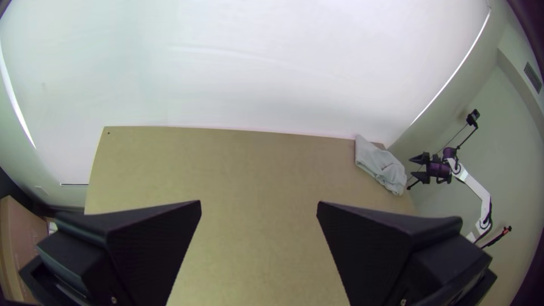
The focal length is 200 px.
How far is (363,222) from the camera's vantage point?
0.211 feet

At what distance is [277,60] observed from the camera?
17.86 inches

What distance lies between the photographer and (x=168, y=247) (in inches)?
2.69

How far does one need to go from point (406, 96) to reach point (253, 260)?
0.920m

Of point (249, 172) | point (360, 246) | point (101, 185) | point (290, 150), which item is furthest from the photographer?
point (290, 150)

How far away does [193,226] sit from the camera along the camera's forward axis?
0.310ft

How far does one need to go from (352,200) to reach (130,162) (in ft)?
2.200

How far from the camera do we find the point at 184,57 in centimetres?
37.8

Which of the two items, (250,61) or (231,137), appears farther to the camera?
(231,137)

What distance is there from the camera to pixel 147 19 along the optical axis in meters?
0.273

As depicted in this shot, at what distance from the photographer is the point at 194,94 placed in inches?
18.46

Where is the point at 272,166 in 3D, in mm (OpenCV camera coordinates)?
(36, 31, 563)

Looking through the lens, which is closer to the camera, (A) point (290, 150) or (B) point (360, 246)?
(B) point (360, 246)

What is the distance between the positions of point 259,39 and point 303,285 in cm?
58.2

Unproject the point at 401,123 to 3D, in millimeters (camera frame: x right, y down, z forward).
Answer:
(816, -186, 901)

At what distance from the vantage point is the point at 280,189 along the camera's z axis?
52.3 cm

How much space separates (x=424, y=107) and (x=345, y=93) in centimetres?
74.3

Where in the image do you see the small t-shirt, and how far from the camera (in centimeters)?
(381, 164), 72.3 centimeters
